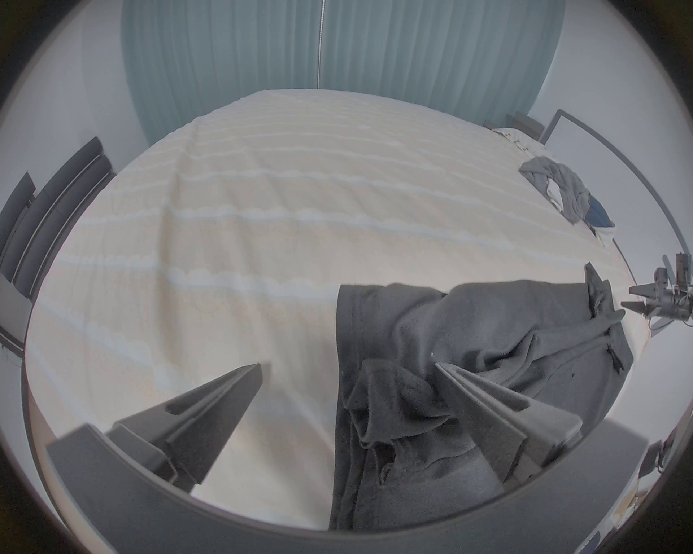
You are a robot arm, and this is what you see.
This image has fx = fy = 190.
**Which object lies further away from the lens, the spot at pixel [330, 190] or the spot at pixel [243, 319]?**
The spot at pixel [330, 190]

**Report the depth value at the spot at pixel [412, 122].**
Roughly 17.4 inches

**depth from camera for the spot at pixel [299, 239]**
Roughly 6.2 inches

